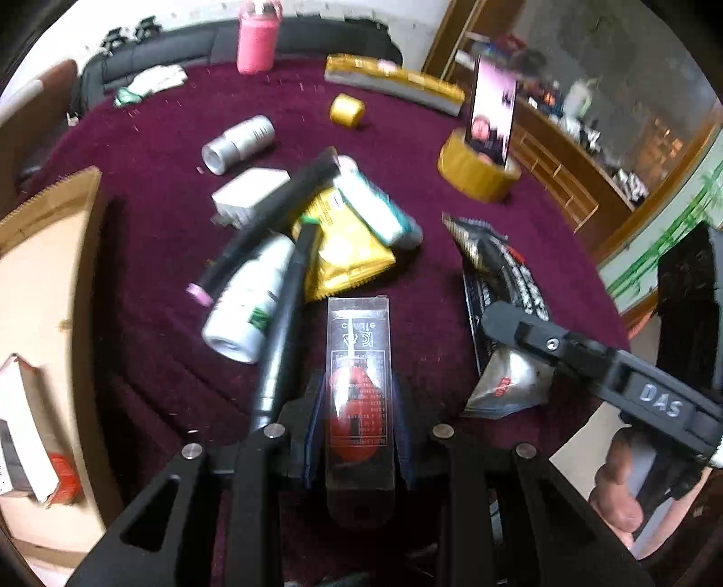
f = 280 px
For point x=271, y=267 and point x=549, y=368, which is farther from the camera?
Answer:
Point x=271, y=267.
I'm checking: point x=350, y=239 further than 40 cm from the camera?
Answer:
No.
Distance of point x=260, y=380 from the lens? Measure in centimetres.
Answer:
13.2 cm.
